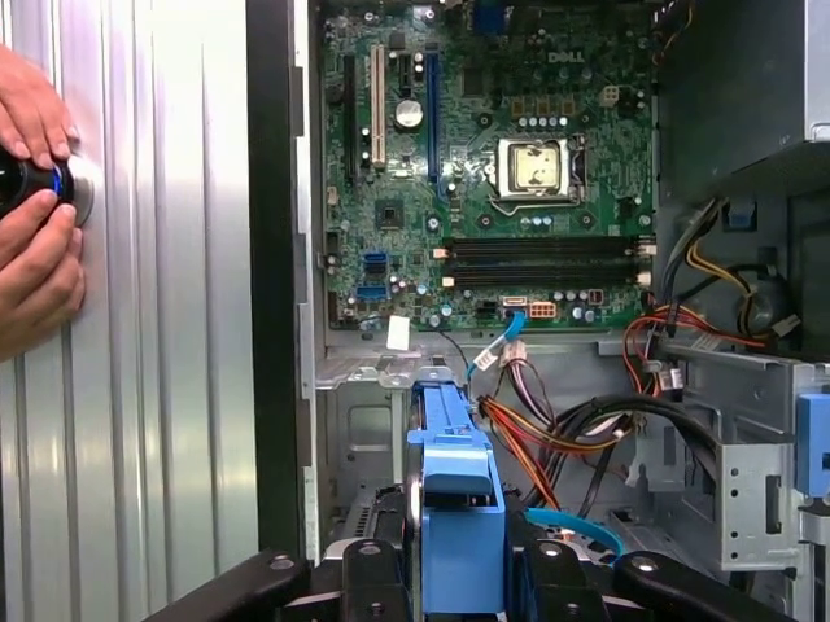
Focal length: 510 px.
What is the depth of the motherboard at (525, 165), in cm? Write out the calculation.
Real span ~ 24.6 cm
Edge pixels: (326, 165), (651, 165)
Span in pixels = 651 - 326 = 325 px
Distance from the camera = focal length * real span / span in pixels = 510 * 24.6 / 325 = 38.6 cm
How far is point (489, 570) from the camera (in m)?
0.127
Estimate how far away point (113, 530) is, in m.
0.417
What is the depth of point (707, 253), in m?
0.394
